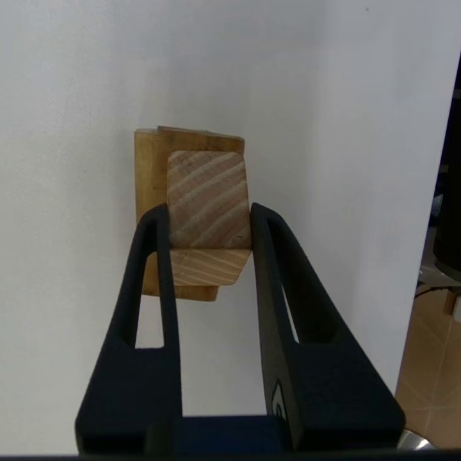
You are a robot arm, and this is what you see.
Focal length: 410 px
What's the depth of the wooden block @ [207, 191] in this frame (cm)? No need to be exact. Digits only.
12
